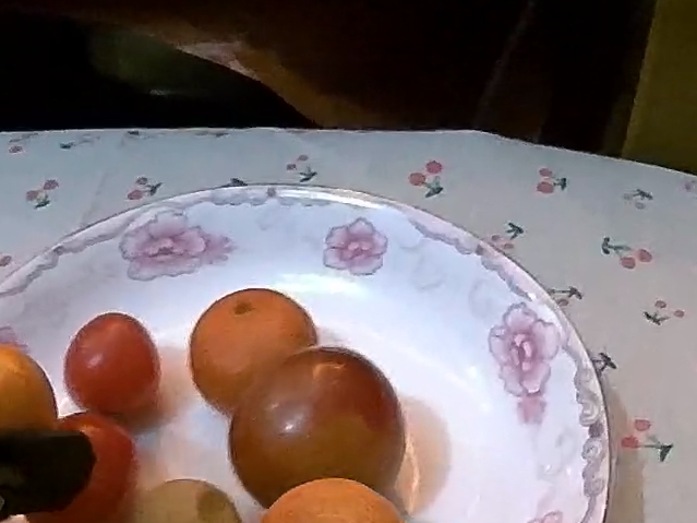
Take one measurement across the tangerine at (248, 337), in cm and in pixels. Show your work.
True size ≈ 3.4 cm
Endpoints: (193, 384), (292, 300)
Apparent size = √((292 − 193)² + (384 − 300)²) = 130 px
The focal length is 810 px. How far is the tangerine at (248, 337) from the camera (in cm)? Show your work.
Distance = focal length × true size / apparent size = 810 × 3.4 / 130 = 21.2 cm
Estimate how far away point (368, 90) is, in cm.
35.9
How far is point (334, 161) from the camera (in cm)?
30.4
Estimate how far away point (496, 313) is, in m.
0.219
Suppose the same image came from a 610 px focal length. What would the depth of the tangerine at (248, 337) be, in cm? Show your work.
Distance = focal length × true size / apparent size = 610 × 3.4 / 130 = 16.0 cm
